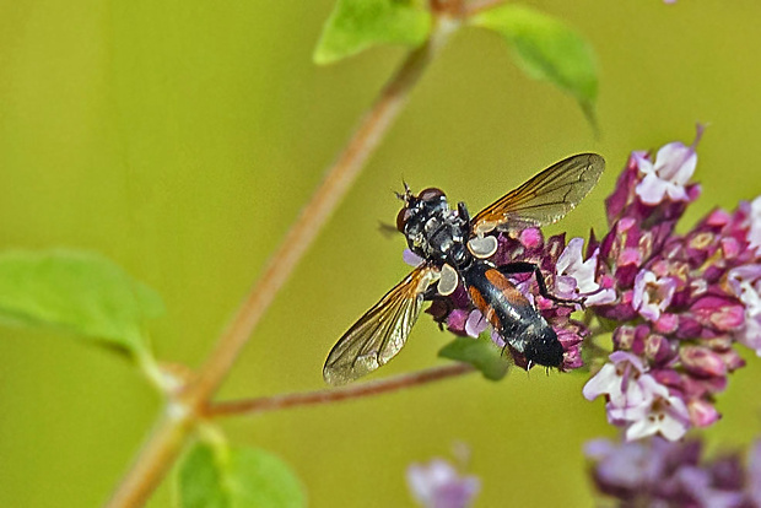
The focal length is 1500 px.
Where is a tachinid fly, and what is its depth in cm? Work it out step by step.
Location: (470, 266)
Edges: (325, 377), (603, 166)
Span in the image = √((603 − 325)² + (377 − 166)²) = 349 px
Real span ≈ 1.5 cm
Depth = focal length × real span / span in the image = 1500 × 1.5 / 349 = 6.4 cm
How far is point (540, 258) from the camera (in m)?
0.067
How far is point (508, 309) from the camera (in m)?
0.065
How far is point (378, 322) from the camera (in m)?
0.065
